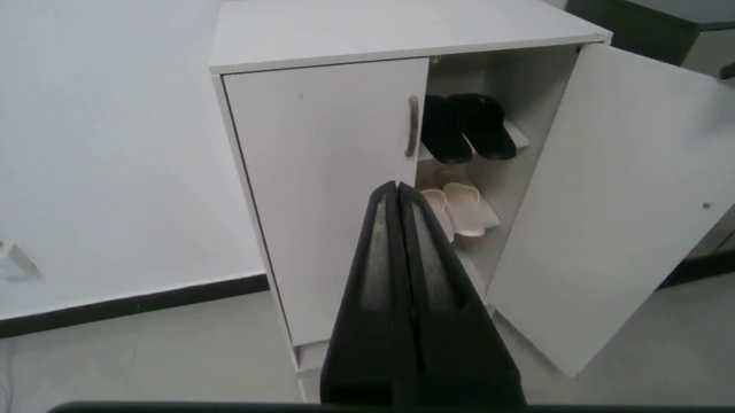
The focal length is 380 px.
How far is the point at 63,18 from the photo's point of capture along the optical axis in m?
0.580

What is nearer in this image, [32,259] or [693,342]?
[32,259]

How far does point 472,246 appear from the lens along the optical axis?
0.997 meters

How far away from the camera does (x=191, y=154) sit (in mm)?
771

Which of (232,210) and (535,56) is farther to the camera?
(232,210)

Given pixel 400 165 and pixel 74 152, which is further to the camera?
pixel 74 152

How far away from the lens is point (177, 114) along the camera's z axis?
70.8cm

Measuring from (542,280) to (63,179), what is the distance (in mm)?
989

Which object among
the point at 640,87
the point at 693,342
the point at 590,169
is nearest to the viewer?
the point at 640,87

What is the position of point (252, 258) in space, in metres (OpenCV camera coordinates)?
(-0.304, 0.129, 1.021)

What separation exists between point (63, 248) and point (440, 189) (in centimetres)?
86.7

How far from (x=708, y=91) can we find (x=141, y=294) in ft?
3.998

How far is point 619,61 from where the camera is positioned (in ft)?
1.650

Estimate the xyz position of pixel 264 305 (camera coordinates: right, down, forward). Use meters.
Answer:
(-0.285, 0.269, 1.077)

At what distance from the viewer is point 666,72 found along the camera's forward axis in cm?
47.8

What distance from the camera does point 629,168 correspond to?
0.562 meters

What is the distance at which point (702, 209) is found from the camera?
1.710ft

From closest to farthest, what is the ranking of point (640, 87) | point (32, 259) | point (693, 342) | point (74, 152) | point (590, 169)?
point (640, 87) < point (590, 169) < point (74, 152) < point (32, 259) < point (693, 342)

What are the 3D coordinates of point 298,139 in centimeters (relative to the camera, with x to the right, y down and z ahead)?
(-8.5, -9.0, 48.0)

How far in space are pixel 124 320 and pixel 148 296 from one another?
4.11 inches

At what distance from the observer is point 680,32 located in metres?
0.552

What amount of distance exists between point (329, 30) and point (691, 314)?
52.04 inches

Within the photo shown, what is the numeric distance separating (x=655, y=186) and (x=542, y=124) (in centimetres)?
19.3
